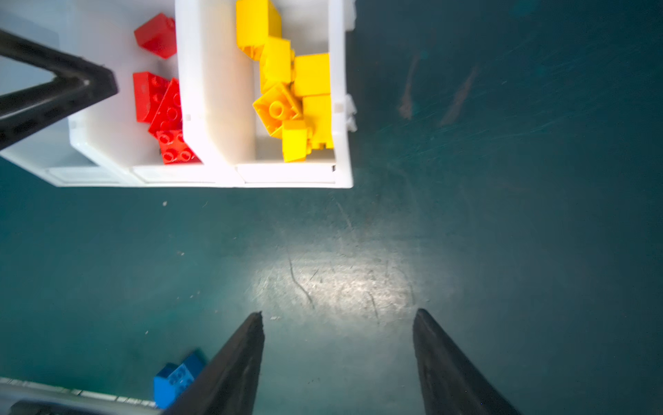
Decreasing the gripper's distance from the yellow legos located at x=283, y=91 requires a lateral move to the left.
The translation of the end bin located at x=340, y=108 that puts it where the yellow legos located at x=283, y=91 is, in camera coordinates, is 0.05 meters left, 0.03 meters up and 0.04 meters forward.
